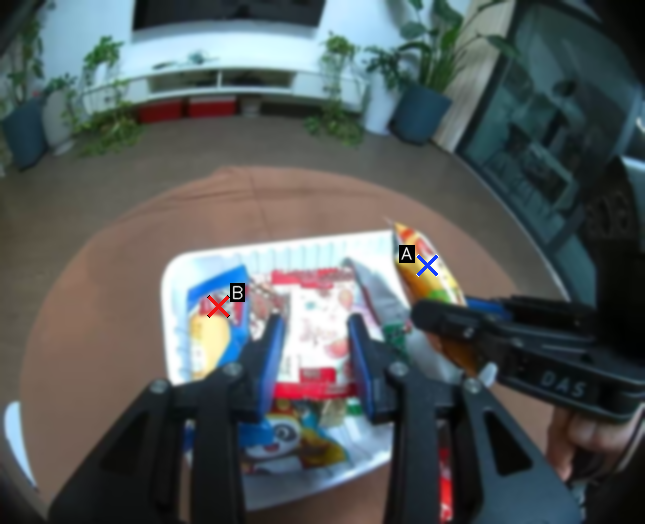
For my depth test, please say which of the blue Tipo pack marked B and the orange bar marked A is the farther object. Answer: the blue Tipo pack
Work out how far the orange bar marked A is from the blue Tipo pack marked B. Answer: 16.1 cm
